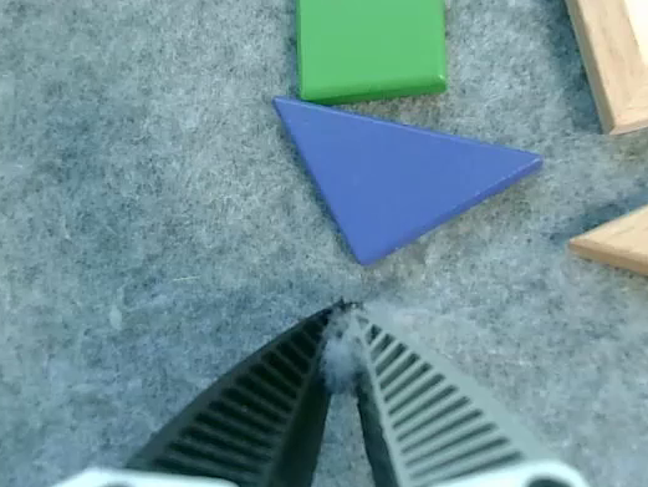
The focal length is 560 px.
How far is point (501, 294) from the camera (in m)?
0.128
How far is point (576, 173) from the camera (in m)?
0.127
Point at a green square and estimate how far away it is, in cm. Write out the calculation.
Pixel: (370, 4)
Endpoints: (298, 28), (443, 15)
Size in pixels = √((443 - 298)² + (28 - 15)²) = 146 px
Actual size ≈ 3.4 cm
Depth = focal length × actual size / size in pixels = 560 × 3.4 / 146 = 13.0 cm
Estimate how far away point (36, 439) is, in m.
0.148
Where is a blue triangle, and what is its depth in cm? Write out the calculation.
Pixel: (392, 181)
Endpoints: (379, 258), (409, 126)
Size in pixels = √((409 - 379)² + (258 - 126)²) = 135 px
Actual size ≈ 3.1 cm
Depth = focal length × actual size / size in pixels = 560 × 3.1 / 135 = 12.9 cm
